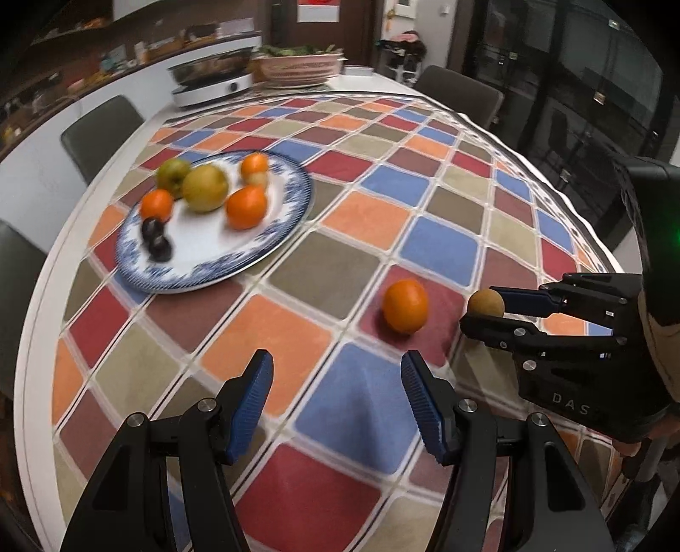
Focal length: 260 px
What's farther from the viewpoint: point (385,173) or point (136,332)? Point (385,173)
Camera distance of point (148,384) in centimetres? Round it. 14 cm
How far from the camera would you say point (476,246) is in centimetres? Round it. 22 cm
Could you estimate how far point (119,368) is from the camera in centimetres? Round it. 14 cm
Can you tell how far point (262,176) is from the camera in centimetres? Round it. 24 cm
